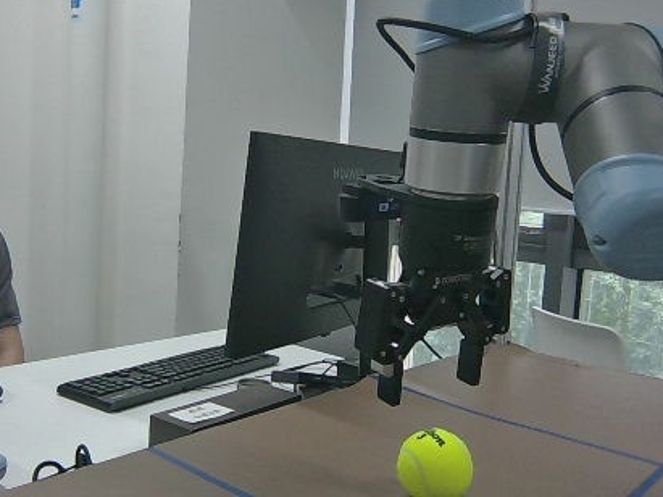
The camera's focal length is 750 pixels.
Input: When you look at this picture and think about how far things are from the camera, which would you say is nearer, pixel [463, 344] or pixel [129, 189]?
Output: pixel [463, 344]
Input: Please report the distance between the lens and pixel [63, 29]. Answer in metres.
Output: around 2.54 metres
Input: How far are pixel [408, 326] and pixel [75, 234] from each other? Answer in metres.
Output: around 2.13 metres
